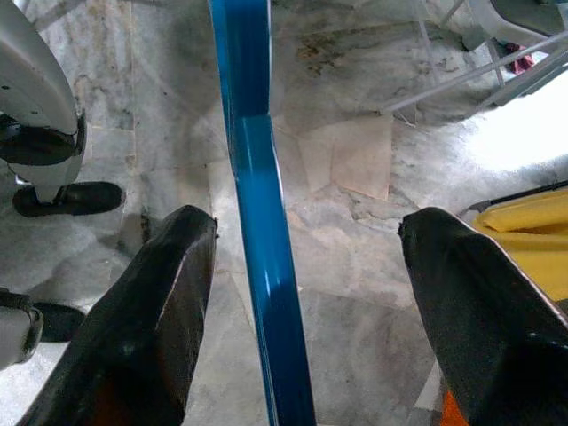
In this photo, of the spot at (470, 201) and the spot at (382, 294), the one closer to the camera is the spot at (382, 294).
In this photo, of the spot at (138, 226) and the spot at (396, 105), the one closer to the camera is the spot at (138, 226).
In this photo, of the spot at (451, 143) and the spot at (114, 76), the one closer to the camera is the spot at (114, 76).
